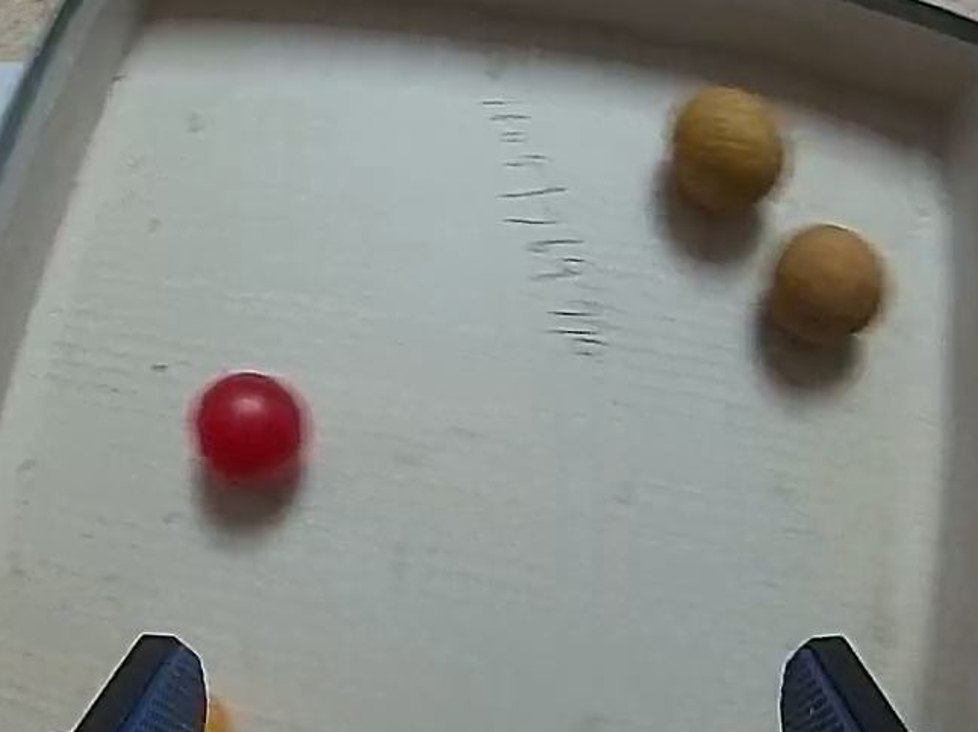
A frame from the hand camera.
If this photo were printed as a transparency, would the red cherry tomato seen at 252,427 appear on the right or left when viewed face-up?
left
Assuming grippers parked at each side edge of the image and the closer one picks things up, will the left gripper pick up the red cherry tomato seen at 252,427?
yes
